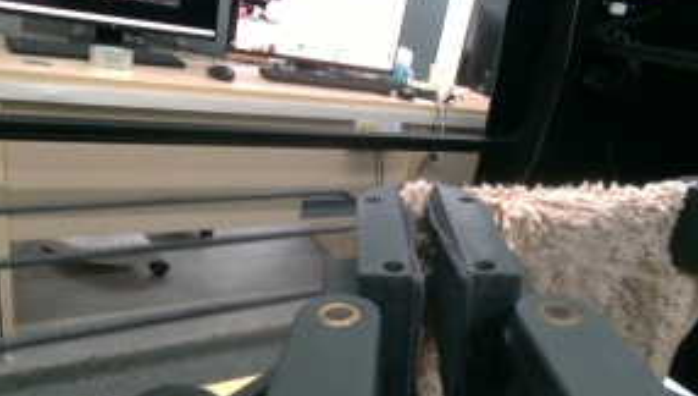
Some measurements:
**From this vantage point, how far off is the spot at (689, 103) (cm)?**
around 133.4 centimeters

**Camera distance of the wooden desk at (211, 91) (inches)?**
around 54.1 inches

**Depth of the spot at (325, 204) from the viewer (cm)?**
around 172.3 centimeters

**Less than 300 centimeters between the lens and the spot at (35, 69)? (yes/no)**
yes

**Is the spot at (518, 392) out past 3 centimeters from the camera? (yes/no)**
yes

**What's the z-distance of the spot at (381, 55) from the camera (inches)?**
around 76.3 inches

